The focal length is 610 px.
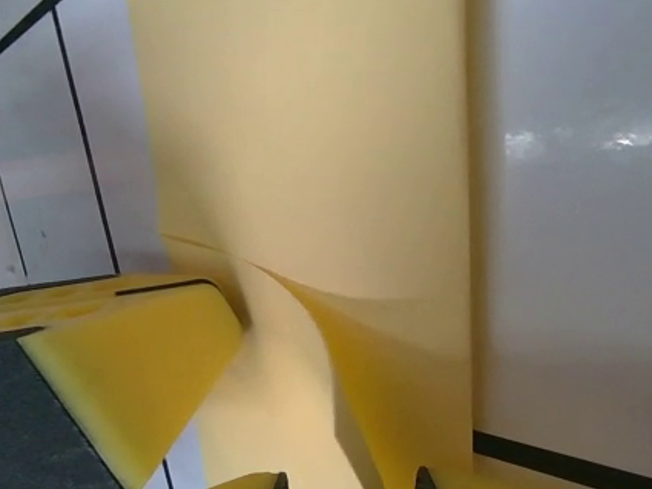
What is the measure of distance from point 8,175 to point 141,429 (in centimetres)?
17.2

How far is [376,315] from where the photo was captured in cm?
10.2

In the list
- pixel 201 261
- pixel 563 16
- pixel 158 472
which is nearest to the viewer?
pixel 563 16

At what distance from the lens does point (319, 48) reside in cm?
9.8

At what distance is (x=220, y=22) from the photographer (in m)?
0.116

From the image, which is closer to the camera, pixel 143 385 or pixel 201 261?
pixel 143 385

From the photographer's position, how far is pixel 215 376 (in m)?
0.124

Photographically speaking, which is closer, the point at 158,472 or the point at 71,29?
the point at 71,29

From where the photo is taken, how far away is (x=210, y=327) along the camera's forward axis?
0.126 m

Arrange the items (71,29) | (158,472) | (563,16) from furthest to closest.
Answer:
(158,472), (71,29), (563,16)

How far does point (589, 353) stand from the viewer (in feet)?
0.246

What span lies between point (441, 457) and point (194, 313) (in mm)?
56

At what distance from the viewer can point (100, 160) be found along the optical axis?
17.3 cm

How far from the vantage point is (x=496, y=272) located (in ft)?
0.272

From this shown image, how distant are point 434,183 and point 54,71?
0.141 metres

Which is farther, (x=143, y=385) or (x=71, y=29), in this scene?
(x=71, y=29)

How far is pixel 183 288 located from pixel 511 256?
0.072m

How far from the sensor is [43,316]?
0.394 ft

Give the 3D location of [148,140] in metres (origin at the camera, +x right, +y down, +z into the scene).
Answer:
(-0.043, -0.025, 0.149)

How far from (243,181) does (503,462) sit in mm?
71

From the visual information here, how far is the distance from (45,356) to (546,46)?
3.54 inches

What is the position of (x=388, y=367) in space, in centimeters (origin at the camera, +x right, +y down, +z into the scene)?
(1.1, 2.1, 10.3)

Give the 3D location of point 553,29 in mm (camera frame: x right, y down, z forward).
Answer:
(26, -25, 70)
